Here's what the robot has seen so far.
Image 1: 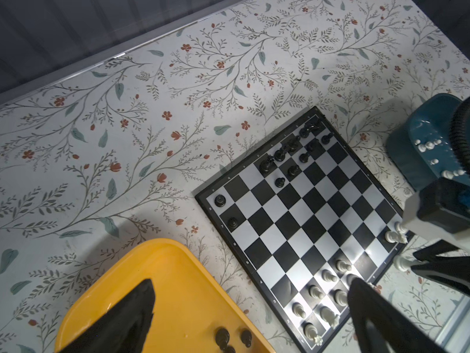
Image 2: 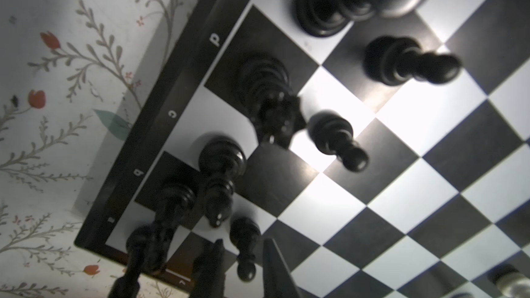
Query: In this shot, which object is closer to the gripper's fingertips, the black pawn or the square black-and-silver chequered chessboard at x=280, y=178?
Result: The black pawn
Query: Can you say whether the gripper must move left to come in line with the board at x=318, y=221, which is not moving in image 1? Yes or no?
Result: No
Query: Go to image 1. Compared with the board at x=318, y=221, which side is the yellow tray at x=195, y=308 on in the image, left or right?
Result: Left
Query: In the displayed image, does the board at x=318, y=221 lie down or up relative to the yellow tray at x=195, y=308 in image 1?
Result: Up
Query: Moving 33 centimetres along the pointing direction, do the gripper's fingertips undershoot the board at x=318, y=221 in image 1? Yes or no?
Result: No
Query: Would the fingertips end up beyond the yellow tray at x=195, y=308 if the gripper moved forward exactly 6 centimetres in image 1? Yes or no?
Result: No
